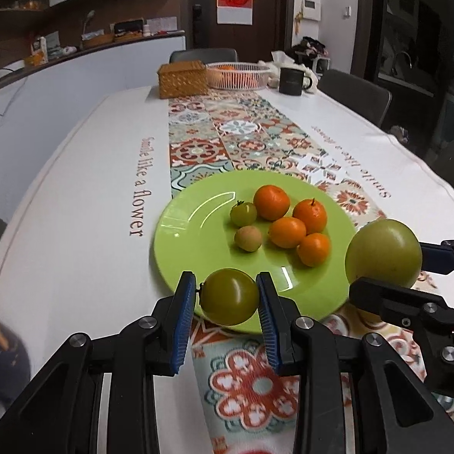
Input: For a loop over y counting up from 0 in top-left-origin pixel coordinates, which is reached first, the black mug at pixel (292, 80) or the little green tomato at pixel (244, 214)?
Output: The black mug.
Input: If the rule is 'grab the black mug at pixel (292, 80) unless it is farther from the camera than the small green tomato at pixel (230, 296)', should the black mug at pixel (292, 80) be grabbed?
Output: No.
Input: If you moved straight from the lens to each object at the same pace, which trip, to the small tan fruit at pixel (248, 238) or the black mug at pixel (292, 80), would be slower?
Output: The black mug.
